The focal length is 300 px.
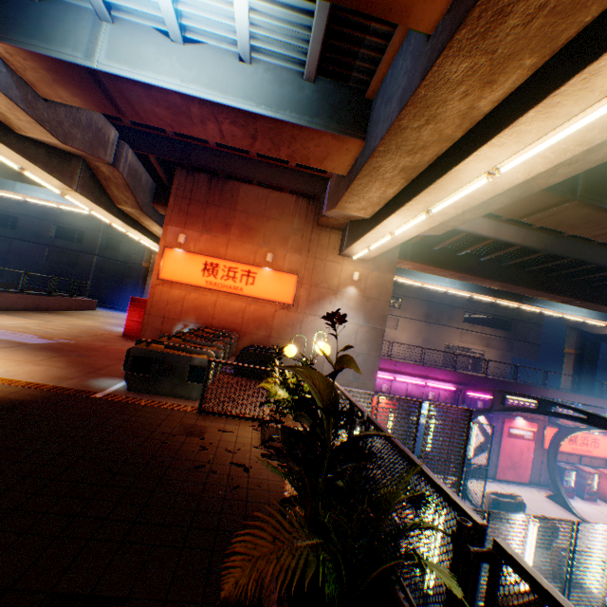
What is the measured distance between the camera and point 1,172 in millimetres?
17828

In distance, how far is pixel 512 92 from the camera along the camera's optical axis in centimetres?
503

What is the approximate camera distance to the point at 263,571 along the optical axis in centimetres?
196

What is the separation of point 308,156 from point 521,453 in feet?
82.1

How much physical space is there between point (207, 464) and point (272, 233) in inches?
499

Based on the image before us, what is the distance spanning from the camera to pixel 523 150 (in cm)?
543

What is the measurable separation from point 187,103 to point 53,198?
2123 cm

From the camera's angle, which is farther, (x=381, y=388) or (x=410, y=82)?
(x=381, y=388)

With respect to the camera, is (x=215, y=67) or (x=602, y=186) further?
(x=602, y=186)

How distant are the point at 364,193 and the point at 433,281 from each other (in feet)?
63.2

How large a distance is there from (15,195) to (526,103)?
3179cm

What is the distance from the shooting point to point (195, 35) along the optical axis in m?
7.94

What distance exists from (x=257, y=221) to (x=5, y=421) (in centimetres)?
1271

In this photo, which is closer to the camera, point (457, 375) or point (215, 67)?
point (215, 67)

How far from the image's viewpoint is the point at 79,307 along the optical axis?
73.1ft

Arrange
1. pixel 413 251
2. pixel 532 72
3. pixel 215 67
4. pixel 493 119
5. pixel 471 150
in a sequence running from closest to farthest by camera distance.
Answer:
pixel 532 72
pixel 493 119
pixel 471 150
pixel 215 67
pixel 413 251

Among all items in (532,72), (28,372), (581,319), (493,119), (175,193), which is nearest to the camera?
(532,72)

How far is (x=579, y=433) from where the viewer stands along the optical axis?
2231cm

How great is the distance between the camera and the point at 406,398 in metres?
7.43

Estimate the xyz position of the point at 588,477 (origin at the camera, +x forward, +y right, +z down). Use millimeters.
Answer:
(21609, 20293, 12392)

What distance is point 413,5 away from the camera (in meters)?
4.80

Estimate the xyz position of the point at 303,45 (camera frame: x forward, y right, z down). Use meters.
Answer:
(7.57, 0.01, -6.42)

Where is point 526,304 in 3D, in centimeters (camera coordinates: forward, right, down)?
(2766, 2035, 13)
